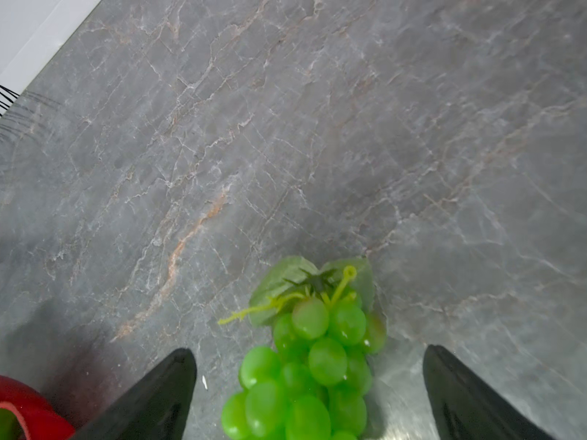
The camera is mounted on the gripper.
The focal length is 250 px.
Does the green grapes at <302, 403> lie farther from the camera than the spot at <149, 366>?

No

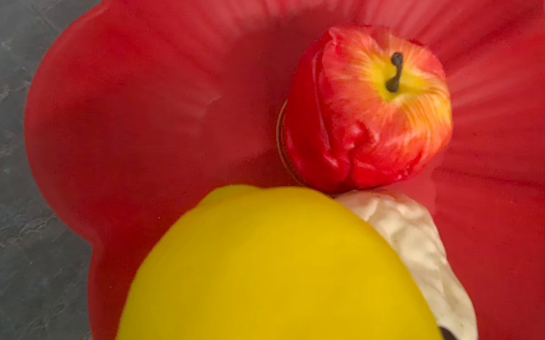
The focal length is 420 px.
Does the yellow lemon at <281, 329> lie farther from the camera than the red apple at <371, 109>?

No

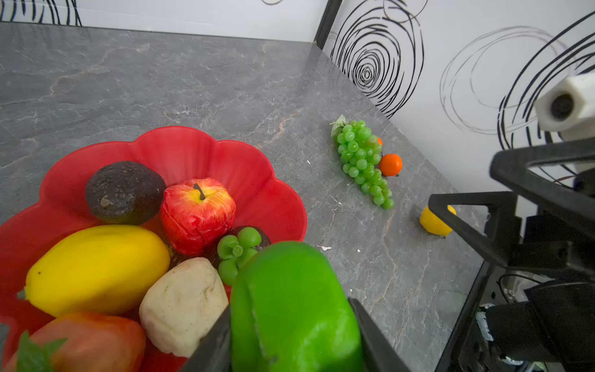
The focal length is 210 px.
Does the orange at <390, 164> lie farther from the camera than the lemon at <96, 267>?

Yes

